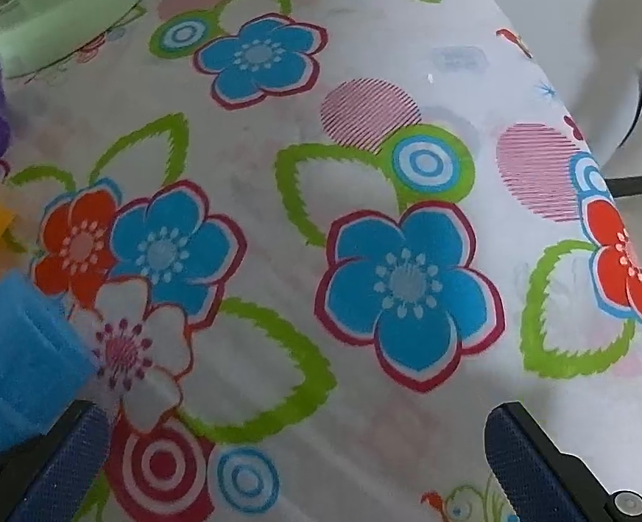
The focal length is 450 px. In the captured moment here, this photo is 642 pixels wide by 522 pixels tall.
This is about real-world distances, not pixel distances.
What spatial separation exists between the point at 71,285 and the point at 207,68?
0.158 meters

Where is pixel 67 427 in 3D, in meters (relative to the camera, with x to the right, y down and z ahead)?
(-0.059, 0.039, 0.089)

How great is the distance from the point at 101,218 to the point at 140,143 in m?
0.052

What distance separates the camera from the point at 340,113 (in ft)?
0.785

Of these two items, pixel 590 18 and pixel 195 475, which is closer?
pixel 195 475

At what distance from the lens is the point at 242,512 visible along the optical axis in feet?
0.515

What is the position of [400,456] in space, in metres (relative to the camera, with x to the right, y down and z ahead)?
(0.032, 0.076, 0.164)

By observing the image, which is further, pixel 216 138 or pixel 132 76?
pixel 132 76

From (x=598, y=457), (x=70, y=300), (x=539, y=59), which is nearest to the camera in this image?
(x=598, y=457)

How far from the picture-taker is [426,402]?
0.566 feet

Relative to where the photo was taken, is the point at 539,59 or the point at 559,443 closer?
the point at 559,443

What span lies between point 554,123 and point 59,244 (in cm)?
28.8

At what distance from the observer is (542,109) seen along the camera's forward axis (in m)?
0.238

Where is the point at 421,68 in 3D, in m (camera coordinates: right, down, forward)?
(0.062, -0.117, 0.254)

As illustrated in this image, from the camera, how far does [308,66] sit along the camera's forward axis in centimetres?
25.9

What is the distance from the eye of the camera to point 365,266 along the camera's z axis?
0.656ft

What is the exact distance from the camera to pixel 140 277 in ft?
0.670

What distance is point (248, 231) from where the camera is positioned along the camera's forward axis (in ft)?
0.692

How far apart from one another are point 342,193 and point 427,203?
0.134 feet

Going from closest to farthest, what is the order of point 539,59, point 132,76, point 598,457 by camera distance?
1. point 598,457
2. point 132,76
3. point 539,59

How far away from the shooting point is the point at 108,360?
0.187 meters

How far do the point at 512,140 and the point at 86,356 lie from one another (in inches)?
9.09

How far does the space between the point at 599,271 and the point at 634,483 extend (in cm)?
10.2
